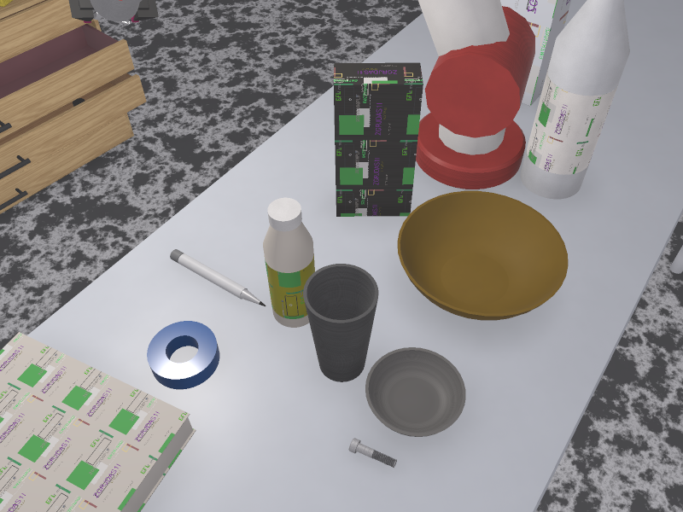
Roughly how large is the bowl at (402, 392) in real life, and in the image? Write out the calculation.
Physical span ≈ 9.2 cm
Edge pixels: (365, 392), (465, 392)
Apparent span = 465 − 365 = 100 px
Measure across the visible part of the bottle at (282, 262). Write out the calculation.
Physical span ≈ 4.5 cm
Edge pixels: (266, 264), (313, 260)
Apparent span = √((313 − 266)² + (264 − 260)²) = 47 px
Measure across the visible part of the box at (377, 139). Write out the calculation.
Physical span ≈ 8.8 cm
Edge pixels: (335, 139), (417, 139)
Apparent span = 417 − 335 = 82 px
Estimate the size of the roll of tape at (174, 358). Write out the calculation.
Physical span ≈ 6.7 cm
Edge pixels: (151, 369), (216, 340)
Apparent span = √((216 − 151)² + (369 − 340)²) = 71 px
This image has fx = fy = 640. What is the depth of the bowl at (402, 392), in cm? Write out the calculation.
Depth = focal length × physical span / apparent span = 640 × 9.2 / 100 = 58.9 cm
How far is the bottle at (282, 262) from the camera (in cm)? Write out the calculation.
Depth = focal length × physical span / apparent span = 640 × 4.5 / 47 = 61.3 cm
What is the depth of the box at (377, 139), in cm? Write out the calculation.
Depth = focal length × physical span / apparent span = 640 × 8.8 / 82 = 68.7 cm
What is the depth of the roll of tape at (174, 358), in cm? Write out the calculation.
Depth = focal length × physical span / apparent span = 640 × 6.7 / 71 = 60.4 cm
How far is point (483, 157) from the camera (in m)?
0.787
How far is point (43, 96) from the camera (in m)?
1.427
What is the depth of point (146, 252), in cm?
73.5
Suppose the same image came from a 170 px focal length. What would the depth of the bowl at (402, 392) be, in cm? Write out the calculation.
Depth = focal length × physical span / apparent span = 170 × 9.2 / 100 = 15.6 cm
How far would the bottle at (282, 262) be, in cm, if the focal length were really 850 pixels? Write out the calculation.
Depth = focal length × physical span / apparent span = 850 × 4.5 / 47 = 81.4 cm
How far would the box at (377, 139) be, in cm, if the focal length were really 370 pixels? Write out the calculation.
Depth = focal length × physical span / apparent span = 370 × 8.8 / 82 = 39.7 cm
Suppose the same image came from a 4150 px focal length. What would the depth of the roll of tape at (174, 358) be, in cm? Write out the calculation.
Depth = focal length × physical span / apparent span = 4150 × 6.7 / 71 = 391.6 cm
